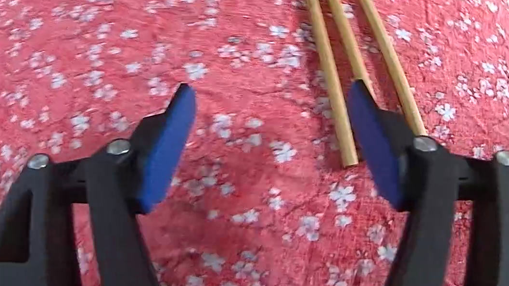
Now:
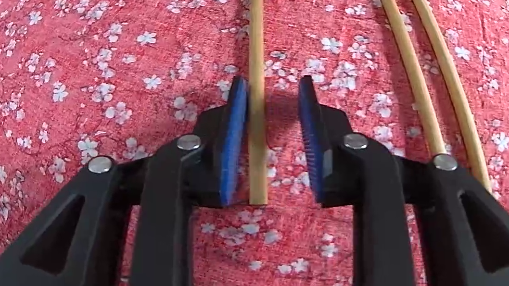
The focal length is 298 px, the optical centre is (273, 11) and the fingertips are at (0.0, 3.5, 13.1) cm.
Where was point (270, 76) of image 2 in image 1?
[227, 57]
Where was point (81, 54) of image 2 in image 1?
[76, 49]
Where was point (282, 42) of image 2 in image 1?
[237, 30]
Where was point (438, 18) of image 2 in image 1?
[379, 5]
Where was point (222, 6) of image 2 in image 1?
[189, 5]
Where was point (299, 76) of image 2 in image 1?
[251, 56]
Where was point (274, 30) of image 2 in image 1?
[231, 20]
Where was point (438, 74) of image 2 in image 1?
[377, 53]
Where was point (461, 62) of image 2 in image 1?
[401, 42]
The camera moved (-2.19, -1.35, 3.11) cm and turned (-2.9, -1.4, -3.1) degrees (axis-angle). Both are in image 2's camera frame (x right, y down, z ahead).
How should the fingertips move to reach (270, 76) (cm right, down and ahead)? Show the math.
Same point in image 1: (227, 57)
Lens distortion: small
With the camera's turn undone = (227, 57) rotated by (2.9, 1.4, 3.1) degrees = (233, 39)
Shift in x = 233 - 270 = -37 px
Pixels from centre = 233 - 273 = -40 px
Depth = (focal length * move right - pixels from centre * move ahead) / shift = (298 * (-2.19) - (-40) * 3.11) / (-37) = (-652.62 - (-124.4)) / (-37) = -528.22 / (-37) = 14.3 cm
Right of the camera = (x - centre x) * depth / focal length = (270 - 273) * 14.3 / 298 = -0.1 cm
Down from the camera = (y - centre y) * depth / focal length = (76 - 11) * 14.3 / 298 = 3.1 cm
Offset = (right, down, depth) - fingertips = (-0.1, 3.1, 14.3) - (0.0, 3.5, 13.1) = (-0.1, -0.4, 1.2) cm
Would the fingertips close on that exact spot? maybe
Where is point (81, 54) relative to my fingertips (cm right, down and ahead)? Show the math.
Same point in image 1: (76, 49)
Lens distortion: noticeable, but triangulation still works here
With the camera's turn undone = (76, 49) rotated by (2.9, 1.4, 3.1) degrees = (86, 23)
Shift in y = 23 - 54 = -31 px
Pixels from centre = 23 - 11 = 12 px
Depth = (focal length * move down - pixels from centre * move ahead) / shift = (298 * (-1.35) - 12 * 3.11) / (-31) = (-402.3 - 37.32) / (-31) = -439.62 / (-31) = 14.2 cm
Right of the camera ~ -10.9 cm
Down from the camera ~ 2.4 cm
Offset = (right, down, depth) - fingertips = (-10.9, 2.4, 14.2) - (0.0, 3.5, 13.1) = (-10.9, -1.1, 1.1) cm
Would the fingertips close on that exact spot? no
